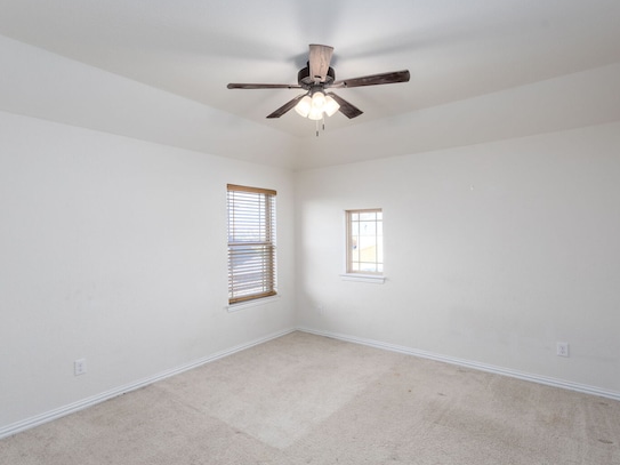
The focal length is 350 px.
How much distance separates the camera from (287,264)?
16.5 ft

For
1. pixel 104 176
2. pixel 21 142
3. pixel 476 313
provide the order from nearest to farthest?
pixel 21 142 → pixel 104 176 → pixel 476 313

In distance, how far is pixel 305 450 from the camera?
2354mm

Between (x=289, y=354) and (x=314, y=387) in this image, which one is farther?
(x=289, y=354)

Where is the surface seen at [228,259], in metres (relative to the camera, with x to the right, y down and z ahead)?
(-0.99, 0.34, 4.26)

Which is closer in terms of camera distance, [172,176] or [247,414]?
[247,414]

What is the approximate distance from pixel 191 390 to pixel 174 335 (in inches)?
25.0

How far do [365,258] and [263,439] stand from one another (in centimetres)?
270

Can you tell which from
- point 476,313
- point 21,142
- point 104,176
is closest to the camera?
point 21,142

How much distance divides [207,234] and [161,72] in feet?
5.94

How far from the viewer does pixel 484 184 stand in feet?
12.1

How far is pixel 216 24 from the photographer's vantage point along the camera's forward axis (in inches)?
82.2

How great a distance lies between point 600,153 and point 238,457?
379cm

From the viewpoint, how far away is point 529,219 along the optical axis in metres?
3.46

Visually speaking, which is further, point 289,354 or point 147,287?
point 289,354

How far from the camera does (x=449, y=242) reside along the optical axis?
392 centimetres

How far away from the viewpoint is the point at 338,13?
201 centimetres

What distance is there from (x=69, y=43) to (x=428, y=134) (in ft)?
10.5

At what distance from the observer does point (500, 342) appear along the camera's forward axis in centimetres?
361

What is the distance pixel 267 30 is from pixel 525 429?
3274mm

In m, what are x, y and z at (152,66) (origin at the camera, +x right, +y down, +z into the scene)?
(-1.17, -1.23, 2.59)

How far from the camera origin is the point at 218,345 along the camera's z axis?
4048 mm

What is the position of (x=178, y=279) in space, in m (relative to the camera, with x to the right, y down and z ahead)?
(-1.39, 0.50, 3.69)
